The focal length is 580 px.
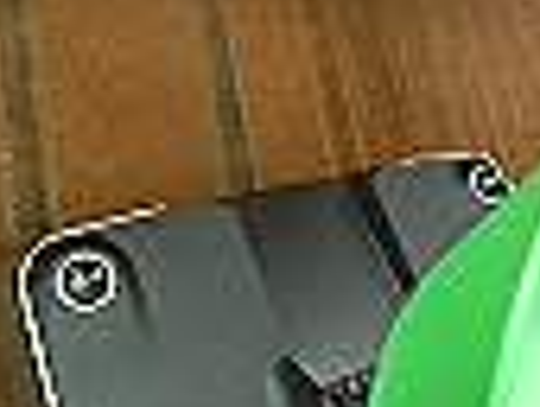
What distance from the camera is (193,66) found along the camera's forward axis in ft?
3.257

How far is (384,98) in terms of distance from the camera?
115.9 centimetres

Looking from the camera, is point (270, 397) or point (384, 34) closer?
point (270, 397)

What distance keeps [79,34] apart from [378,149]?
1.844 feet

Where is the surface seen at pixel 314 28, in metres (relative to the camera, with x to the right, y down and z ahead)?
(0.087, -0.336, 1.130)

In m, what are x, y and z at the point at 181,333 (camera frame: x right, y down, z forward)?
(-0.085, 0.126, 0.552)

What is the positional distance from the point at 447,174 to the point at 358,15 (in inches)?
21.52

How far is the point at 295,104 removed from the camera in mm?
1060

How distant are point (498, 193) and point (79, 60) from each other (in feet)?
2.132

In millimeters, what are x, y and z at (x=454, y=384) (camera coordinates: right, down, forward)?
(53, 52, 162)

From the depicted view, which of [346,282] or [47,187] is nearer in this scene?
[346,282]

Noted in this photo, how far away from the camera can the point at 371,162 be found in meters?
1.097

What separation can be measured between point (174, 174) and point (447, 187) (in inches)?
16.49

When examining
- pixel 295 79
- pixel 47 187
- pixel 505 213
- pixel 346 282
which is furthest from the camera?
pixel 295 79

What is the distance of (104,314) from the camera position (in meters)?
0.519

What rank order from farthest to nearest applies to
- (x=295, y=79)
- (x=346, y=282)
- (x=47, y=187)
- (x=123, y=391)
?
1. (x=295, y=79)
2. (x=47, y=187)
3. (x=346, y=282)
4. (x=123, y=391)

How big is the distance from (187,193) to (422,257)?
399 mm

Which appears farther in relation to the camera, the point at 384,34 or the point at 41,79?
the point at 384,34

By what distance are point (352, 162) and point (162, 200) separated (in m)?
0.375

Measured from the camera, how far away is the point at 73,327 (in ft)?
1.652

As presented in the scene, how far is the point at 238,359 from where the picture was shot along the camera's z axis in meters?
0.559

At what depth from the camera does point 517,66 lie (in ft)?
4.503

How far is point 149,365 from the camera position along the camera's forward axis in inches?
20.97
